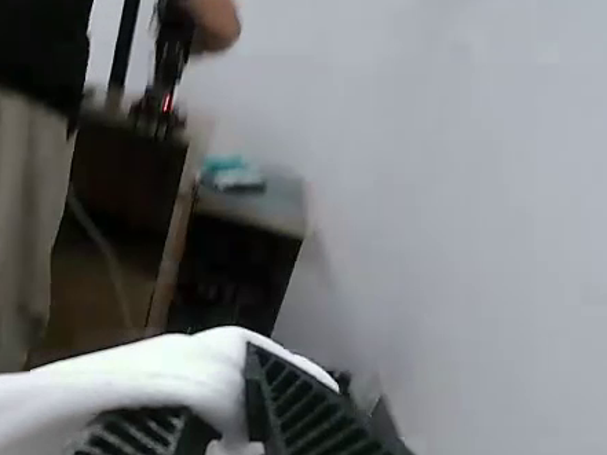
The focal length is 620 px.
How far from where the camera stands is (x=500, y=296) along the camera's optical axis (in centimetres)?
119.3

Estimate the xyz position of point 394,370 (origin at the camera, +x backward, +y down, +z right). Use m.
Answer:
(-1.579, 0.361, 0.228)

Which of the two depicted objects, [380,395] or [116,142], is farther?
[380,395]

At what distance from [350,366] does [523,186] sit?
869mm

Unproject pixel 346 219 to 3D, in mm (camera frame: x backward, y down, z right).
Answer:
(-1766, -23, 119)

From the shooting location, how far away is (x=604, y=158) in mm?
988

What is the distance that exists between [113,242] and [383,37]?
876 mm

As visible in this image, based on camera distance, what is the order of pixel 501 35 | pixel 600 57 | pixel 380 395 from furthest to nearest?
pixel 380 395 → pixel 501 35 → pixel 600 57

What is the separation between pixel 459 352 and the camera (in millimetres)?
1300

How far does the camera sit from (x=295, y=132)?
178.6cm

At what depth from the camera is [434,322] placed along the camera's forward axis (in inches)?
55.57

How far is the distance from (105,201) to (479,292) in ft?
2.56

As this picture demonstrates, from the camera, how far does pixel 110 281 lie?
3.998 ft

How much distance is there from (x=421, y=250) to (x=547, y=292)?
17.96 inches

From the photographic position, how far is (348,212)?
5.767ft

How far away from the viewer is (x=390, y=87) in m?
1.65

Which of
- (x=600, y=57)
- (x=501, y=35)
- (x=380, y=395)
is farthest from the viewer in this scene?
(x=380, y=395)

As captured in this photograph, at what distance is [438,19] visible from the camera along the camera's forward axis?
1515 millimetres

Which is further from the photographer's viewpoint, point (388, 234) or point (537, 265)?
point (388, 234)

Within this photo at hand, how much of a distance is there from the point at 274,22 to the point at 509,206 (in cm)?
87.9

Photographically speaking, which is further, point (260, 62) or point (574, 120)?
point (260, 62)

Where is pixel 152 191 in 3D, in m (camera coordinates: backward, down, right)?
(-1.270, -0.074, -0.311)

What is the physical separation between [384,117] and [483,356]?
71.3 centimetres
